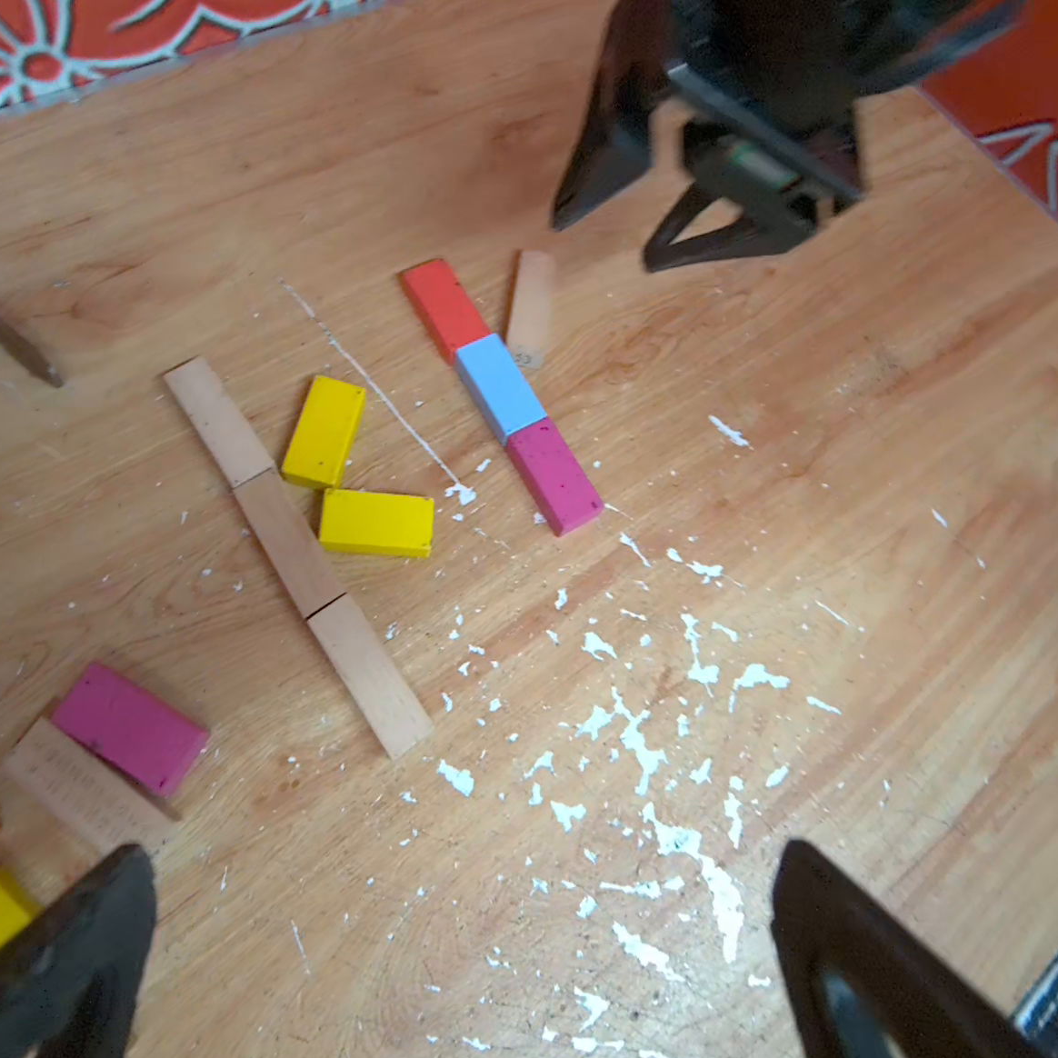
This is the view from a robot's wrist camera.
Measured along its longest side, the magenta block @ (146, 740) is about 0.06 m.
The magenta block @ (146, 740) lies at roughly 0.27 m from the camera.
